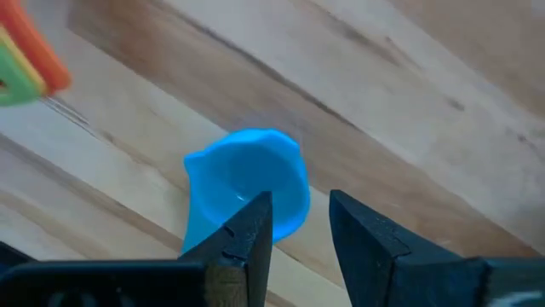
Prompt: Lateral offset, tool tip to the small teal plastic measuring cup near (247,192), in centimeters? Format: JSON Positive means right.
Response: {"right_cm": -2.7}

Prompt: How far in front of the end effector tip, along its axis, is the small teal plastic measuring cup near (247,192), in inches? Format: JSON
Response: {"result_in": 1.3}

